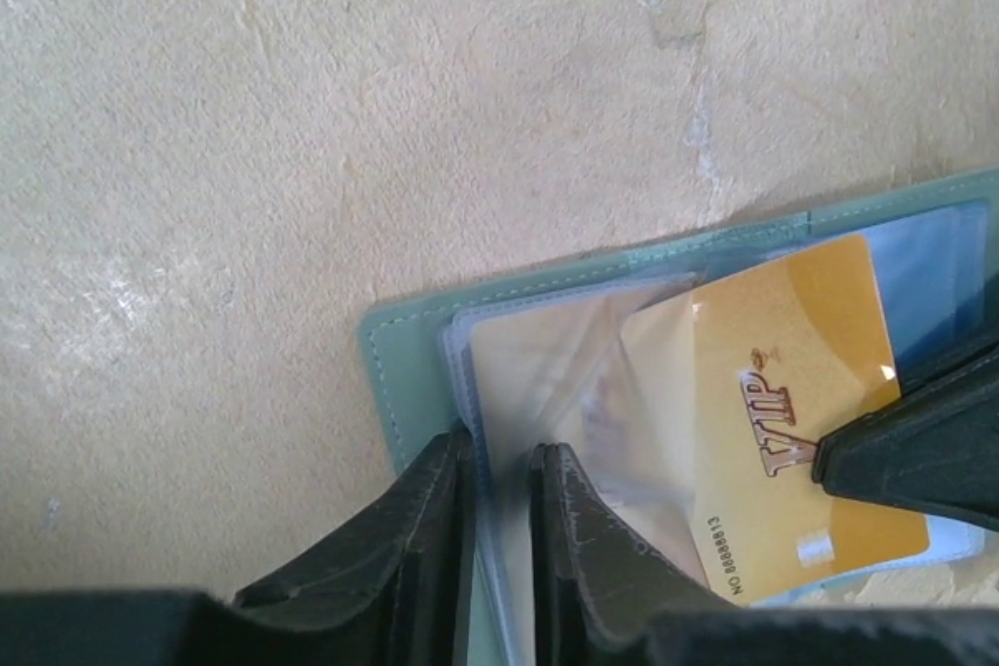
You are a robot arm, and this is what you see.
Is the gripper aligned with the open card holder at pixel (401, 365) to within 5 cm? Yes
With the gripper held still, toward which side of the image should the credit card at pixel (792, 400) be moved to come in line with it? Left
